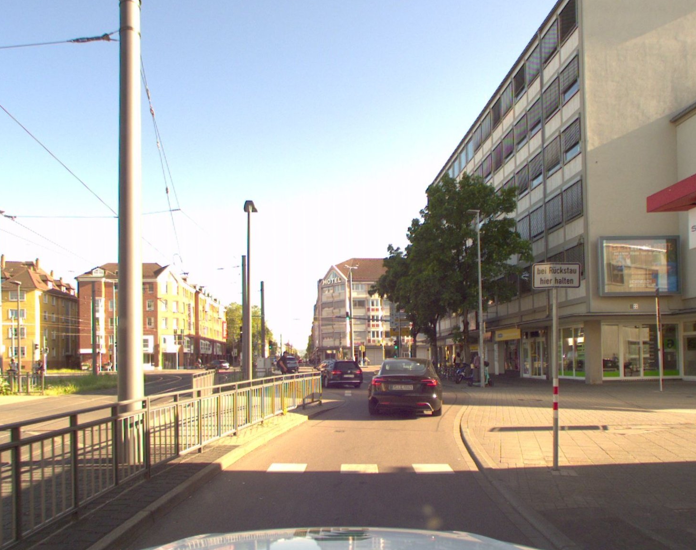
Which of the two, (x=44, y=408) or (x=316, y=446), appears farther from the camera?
(x=44, y=408)

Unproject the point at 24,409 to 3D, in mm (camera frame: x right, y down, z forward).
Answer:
(-10106, 4071, 13346)

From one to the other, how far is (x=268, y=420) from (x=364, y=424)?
7.05ft

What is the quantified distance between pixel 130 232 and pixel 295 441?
4.31 m

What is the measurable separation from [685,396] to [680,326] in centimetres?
742

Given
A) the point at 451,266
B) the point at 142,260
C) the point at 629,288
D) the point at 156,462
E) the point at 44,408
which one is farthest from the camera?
the point at 451,266

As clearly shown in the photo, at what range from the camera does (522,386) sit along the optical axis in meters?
22.1

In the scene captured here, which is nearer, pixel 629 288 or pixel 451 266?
pixel 629 288

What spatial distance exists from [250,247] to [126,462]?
5.70m

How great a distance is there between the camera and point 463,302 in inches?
1003

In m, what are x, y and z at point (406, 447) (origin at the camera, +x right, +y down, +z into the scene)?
(0.95, 2.83, 7.39)

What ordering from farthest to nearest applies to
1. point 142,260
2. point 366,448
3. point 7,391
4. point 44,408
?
point 7,391, point 44,408, point 366,448, point 142,260

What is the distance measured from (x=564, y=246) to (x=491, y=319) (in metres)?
10.3

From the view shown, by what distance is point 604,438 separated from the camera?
796cm

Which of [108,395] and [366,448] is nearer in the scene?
[366,448]

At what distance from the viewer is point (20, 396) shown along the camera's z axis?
58.2 ft

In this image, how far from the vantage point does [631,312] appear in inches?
817

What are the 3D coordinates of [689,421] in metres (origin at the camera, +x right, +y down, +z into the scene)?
(7.49, 3.23, 10.19)

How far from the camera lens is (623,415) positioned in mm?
11275

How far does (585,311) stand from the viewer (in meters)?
23.2

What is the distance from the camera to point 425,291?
25.1 meters

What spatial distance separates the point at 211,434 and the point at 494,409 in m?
8.18

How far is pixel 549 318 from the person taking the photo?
74.4 feet
